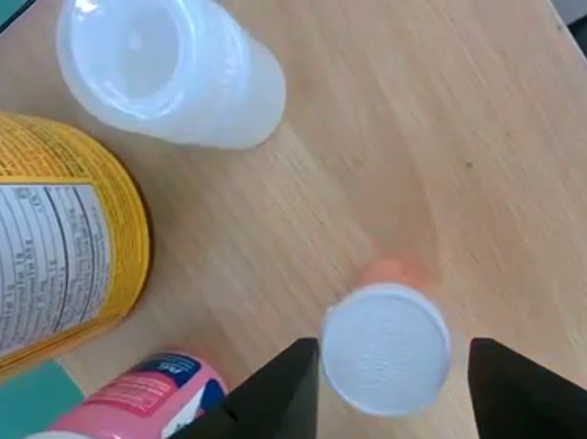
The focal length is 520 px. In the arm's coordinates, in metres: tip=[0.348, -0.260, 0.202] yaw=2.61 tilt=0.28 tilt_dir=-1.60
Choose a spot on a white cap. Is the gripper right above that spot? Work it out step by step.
White cap: pixel (386, 344)
Going straight down, the gripper lands at: (407, 369)
Error right in the image ≈ -0.003 m
Error up in the image ≈ 0.009 m
Image right, in the arm's axes = (cos(yaw), sin(yaw)) = (cos(2.61), sin(2.61)) = (-0.862, 0.507)
Image up, in the arm's axes = (-sin(yaw), cos(yaw)) = (-0.507, -0.862)
Move = error right × image right + error up × image up = -0.003 × (-0.862, 0.507) + 0.009 × (-0.507, -0.862) = (-0.002, -0.009) m
Target = tip + move = (0.348, -0.260) + (-0.002, -0.009) = (0.346, -0.269) m
Length of the move = √((-0.002)² + (-0.009)²) = 0.009 m
Lined up (within 0.02 m)? 0.009 < 0.02, so yes
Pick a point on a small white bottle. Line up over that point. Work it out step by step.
Small white bottle: pixel (170, 72)
Going straight down, the gripper lands at: (407, 369)
Error right in the image ≈ -0.045 m
Error up in the image ≈ 0.061 m
Image right, in the arm's axes = (cos(yaw), sin(yaw)) = (cos(2.61), sin(2.61)) = (-0.862, 0.507)
Image up, in the arm's axes = (-sin(yaw), cos(yaw)) = (-0.507, -0.862)
Move = error right × image right + error up × image up = -0.045 × (-0.862, 0.507) + 0.061 × (-0.507, -0.862) = (0.008, -0.075) m
Target = tip + move = (0.348, -0.260) + (0.008, -0.075) = (0.356, -0.335) m
Length of the move = √(0.008² + (-0.075)²) = 0.075 m
Lined up before the move (within 0.02 m)? 0.075 ≥ 0.02, so no
